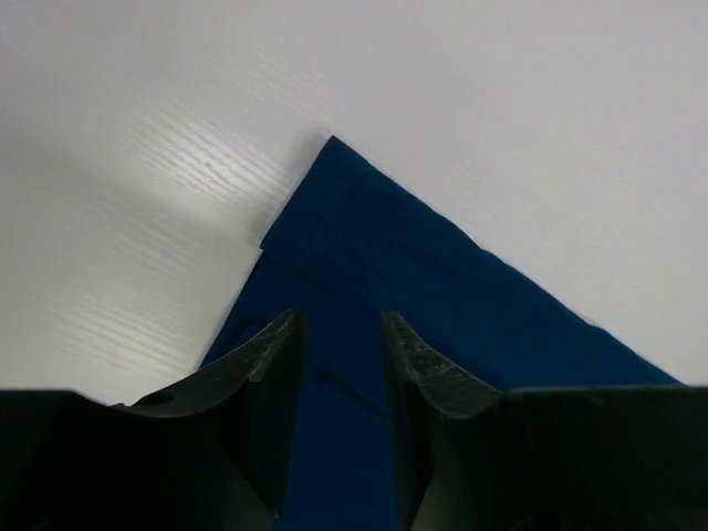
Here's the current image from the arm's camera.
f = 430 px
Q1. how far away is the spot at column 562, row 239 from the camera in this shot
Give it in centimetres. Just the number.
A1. 28.7

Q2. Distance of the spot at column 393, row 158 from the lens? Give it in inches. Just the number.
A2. 9.9

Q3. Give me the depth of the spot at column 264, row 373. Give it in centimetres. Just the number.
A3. 9.4

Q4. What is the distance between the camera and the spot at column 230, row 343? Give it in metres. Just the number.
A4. 0.239

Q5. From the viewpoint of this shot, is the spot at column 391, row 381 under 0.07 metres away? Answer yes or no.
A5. no

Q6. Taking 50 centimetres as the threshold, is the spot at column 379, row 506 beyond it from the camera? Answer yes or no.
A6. no

